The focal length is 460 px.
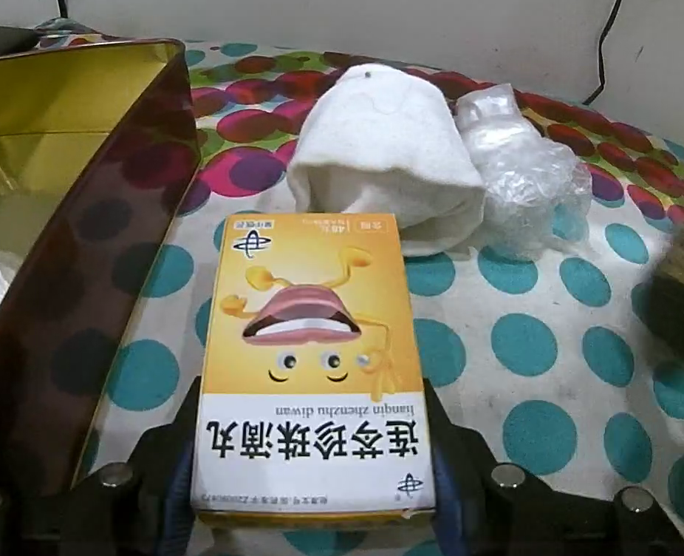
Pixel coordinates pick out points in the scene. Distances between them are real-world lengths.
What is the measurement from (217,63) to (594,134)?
0.238m

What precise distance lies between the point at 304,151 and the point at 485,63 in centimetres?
18.8

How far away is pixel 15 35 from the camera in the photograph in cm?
26.3

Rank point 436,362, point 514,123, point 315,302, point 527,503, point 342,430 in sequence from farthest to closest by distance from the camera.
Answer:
1. point 514,123
2. point 436,362
3. point 315,302
4. point 342,430
5. point 527,503

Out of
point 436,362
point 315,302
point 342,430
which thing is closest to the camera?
point 342,430

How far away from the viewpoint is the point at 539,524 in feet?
0.212

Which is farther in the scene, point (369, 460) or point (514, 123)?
point (514, 123)

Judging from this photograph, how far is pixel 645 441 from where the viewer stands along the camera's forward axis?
12.2 centimetres

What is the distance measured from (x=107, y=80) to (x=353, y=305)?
15.4 cm

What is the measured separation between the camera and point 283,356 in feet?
0.340

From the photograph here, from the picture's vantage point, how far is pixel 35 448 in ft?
0.284

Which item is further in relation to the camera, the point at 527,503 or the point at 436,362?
the point at 436,362

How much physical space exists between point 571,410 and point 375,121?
112mm

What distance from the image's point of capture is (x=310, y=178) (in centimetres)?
13.7

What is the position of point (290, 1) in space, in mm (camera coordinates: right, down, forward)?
(-30, -178, 251)

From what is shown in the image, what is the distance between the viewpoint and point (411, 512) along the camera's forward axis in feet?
0.277

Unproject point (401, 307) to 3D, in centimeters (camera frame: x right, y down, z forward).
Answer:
(1.5, 0.8, 11.4)

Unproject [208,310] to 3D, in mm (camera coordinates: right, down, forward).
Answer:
(-44, 11, 146)

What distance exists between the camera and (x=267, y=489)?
0.084 metres

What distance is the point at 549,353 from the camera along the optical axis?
0.143 metres

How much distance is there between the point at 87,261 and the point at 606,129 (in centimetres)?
28.4

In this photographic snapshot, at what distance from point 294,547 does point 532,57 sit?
285 mm

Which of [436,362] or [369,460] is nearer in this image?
[369,460]
